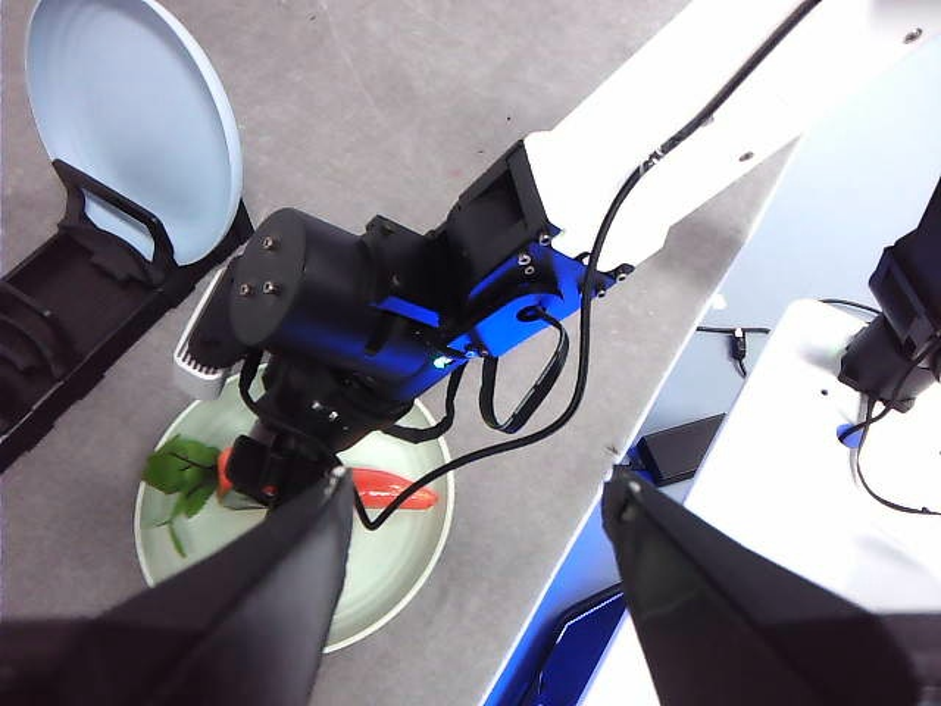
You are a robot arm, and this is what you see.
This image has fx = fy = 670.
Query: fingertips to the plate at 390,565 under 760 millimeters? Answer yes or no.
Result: yes
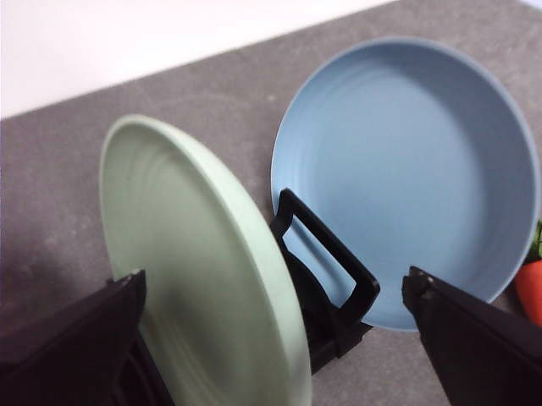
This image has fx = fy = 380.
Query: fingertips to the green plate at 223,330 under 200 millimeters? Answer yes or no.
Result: yes
